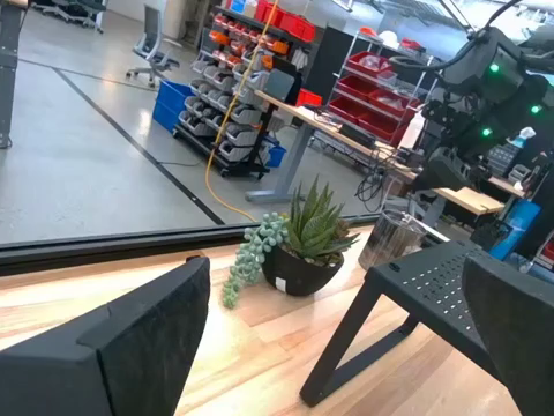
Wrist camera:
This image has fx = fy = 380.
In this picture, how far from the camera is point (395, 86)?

3918 millimetres.

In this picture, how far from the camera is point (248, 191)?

3213 millimetres.

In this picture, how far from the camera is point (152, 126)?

3776 millimetres.

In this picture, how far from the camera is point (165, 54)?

4697 millimetres.

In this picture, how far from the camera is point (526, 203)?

3400 millimetres.

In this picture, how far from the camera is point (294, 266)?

417 millimetres.

